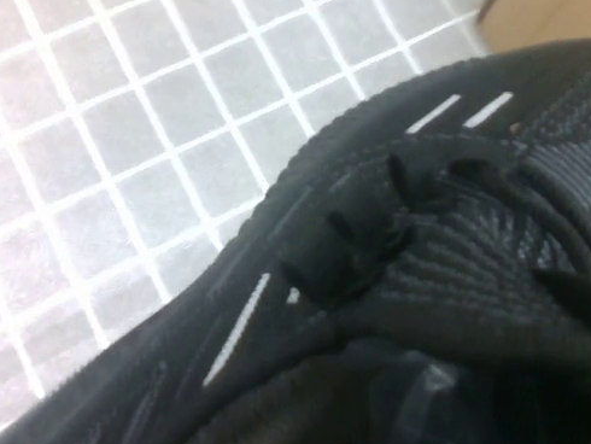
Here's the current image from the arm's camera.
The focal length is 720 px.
Question: Find the depth of point <77, 363>. Tell me briefly.
Answer: Maybe 0.384 m.

Question: So how far away from us is point <62, 110> in this picture? Tell me briefly.
Answer: I'd estimate 0.419 m.

Question: how far away is point <12, 48> from the camera in this shot
Tell me briefly.
Answer: Point <12, 48> sits about 0.426 m away.

